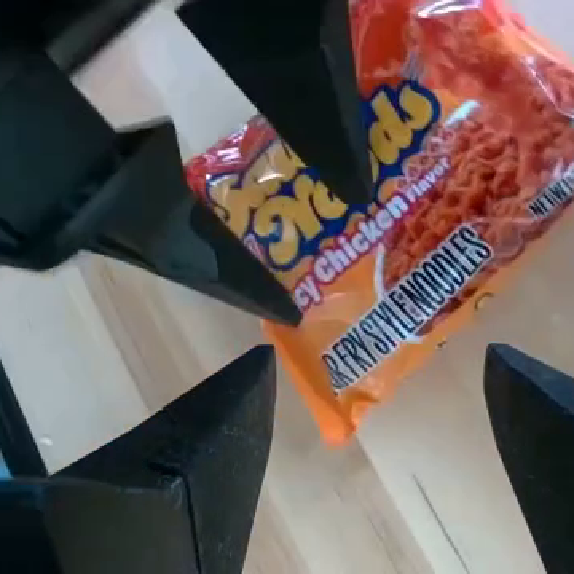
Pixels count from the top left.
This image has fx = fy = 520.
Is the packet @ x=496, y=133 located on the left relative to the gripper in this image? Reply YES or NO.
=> NO
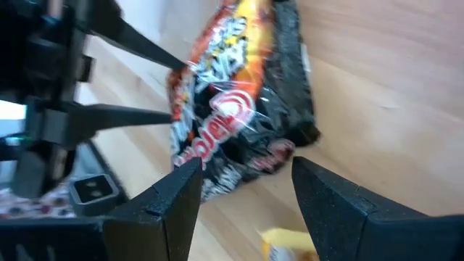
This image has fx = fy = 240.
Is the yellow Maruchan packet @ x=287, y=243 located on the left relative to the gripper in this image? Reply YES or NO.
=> NO
